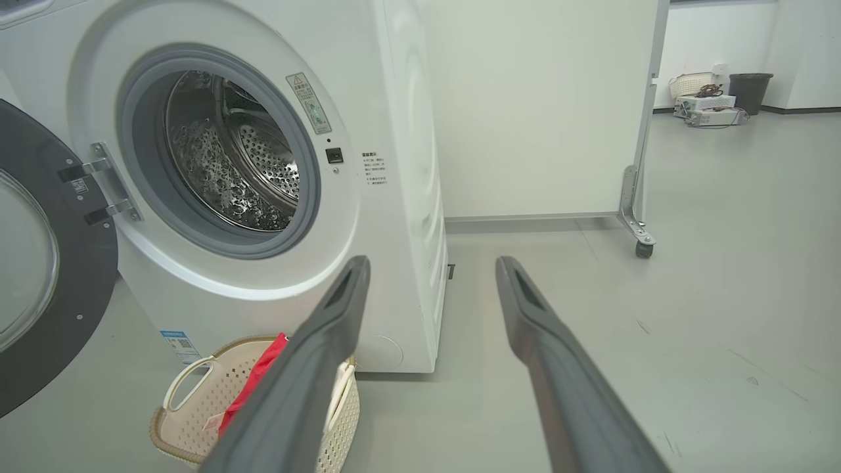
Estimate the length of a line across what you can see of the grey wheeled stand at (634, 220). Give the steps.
Real size ≈ 25.3 cm
Edges: (623, 175), (643, 257)
Size in pixels = sqrt((643 - 623)^2 + (257 - 175)^2) = 84 px
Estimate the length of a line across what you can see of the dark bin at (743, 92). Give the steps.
Real size ≈ 21.6 cm
Edges: (728, 92), (763, 94)
Size in pixels = sqrt((763 - 728)^2 + (94 - 92)^2) = 35 px
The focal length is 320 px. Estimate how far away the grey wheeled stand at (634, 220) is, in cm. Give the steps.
Depth = focal length * real size / size in pixels = 320 * 25.3 / 84 = 96.4 cm
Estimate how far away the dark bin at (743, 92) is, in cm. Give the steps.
Depth = focal length * real size / size in pixels = 320 * 21.6 / 35 = 197.5 cm
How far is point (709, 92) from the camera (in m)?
2.27
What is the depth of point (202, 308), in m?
0.60
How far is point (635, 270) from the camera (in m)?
0.87
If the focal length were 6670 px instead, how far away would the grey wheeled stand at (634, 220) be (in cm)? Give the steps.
Depth = focal length * real size / size in pixels = 6670 * 25.3 / 84 = 2008.9 cm
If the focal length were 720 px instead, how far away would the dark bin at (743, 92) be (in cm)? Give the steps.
Depth = focal length * real size / size in pixels = 720 * 21.6 / 35 = 444.3 cm
